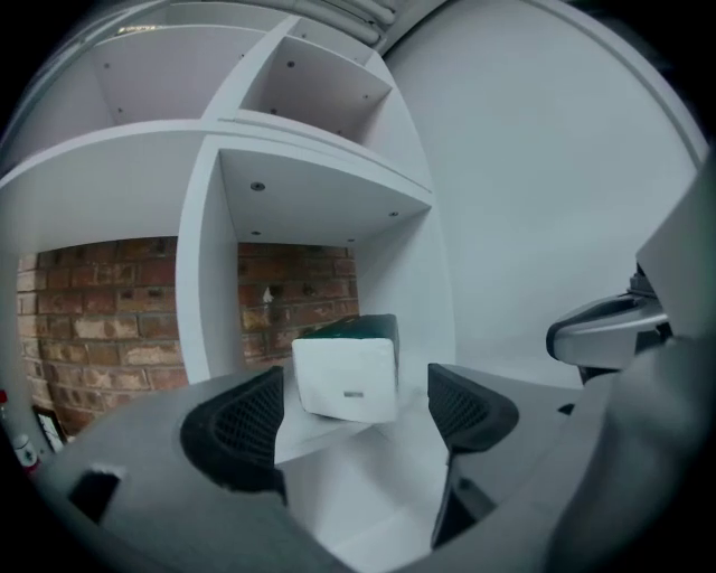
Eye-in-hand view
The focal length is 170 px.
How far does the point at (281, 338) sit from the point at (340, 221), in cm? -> 30.6 cm.
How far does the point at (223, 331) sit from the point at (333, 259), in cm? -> 37.0 cm.
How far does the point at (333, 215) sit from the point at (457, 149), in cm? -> 22.2 cm.
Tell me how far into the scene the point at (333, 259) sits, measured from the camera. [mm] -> 480 mm.
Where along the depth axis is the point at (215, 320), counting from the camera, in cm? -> 11.4 cm.
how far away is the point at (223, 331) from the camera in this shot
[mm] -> 136 mm.
